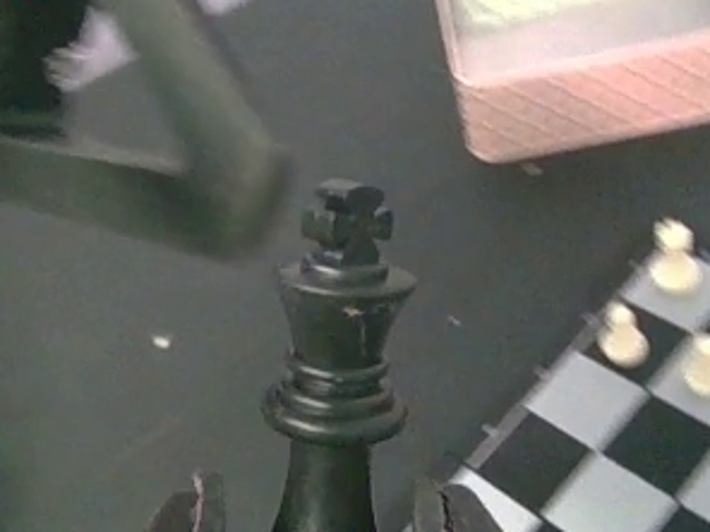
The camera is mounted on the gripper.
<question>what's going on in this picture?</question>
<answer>a black chess king stands upright close to the camera, with part of a chessboard holding pale pieces on the right and a pink basket at the top right.</answer>
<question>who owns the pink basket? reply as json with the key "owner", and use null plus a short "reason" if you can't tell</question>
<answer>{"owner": null, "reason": "the photo doesn't show who owns it"}</answer>
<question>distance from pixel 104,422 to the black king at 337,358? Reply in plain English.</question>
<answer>My estimate is 37.1 centimeters.</answer>
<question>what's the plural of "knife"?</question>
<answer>knives</answer>
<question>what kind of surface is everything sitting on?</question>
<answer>a dark, flat surface</answer>
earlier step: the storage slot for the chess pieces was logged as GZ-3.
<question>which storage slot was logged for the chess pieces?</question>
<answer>slot GZ-3</answer>
